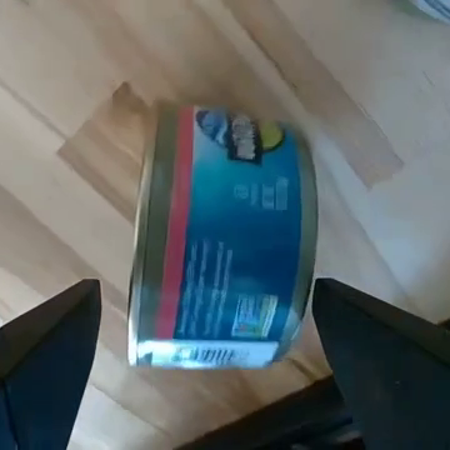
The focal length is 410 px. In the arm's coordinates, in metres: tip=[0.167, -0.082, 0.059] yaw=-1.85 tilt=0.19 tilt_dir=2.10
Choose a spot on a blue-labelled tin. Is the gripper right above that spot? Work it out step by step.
Blue-labelled tin: pixel (225, 238)
Where the gripper would land: (212, 299)
Error right in the picture ≈ 0.002 m
Error up in the picture ≈ 0.020 m
Picture right, in the arm's axes = (cos(yaw), sin(yaw)) = (cos(-1.85), sin(-1.85)) = (-0.276, -0.961)
Picture up, in the arm's axes = (-sin(yaw), cos(yaw)) = (0.961, -0.276)
Move = error right * picture right + error up * picture up = 0.002 * (-0.276, -0.961) + 0.020 * (0.961, -0.276) = (0.019, -0.007) m
New position = tip + move = (0.167, -0.082) + (0.019, -0.007) = (0.186, -0.089) m
Distance to move = sqrt(0.019^2 + (-0.007)^2) = 0.02025 m
Lined up (within 0.02 m)? 0.02025 >= 0.02, so no
